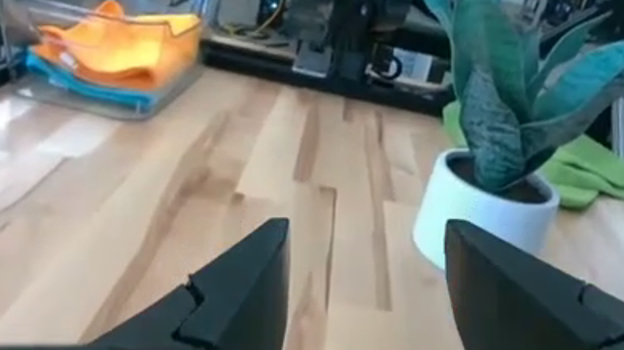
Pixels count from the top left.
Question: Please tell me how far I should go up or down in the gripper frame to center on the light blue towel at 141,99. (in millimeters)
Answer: down by 49 mm

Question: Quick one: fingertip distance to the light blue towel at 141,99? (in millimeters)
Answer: 351 mm

